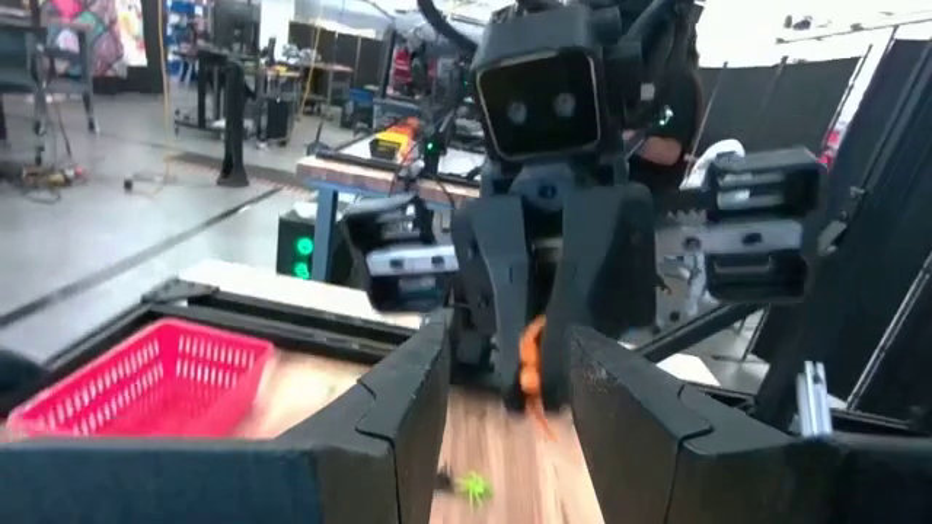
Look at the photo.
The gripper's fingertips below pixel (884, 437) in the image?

No.

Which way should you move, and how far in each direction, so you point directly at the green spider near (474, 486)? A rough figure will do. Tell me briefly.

Jog 0 in to the left and 10 in down.

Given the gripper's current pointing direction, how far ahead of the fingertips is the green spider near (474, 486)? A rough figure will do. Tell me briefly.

9 in in the pointing direction.

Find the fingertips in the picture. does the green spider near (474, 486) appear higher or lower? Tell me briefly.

The green spider near (474, 486) is lower in the picture.

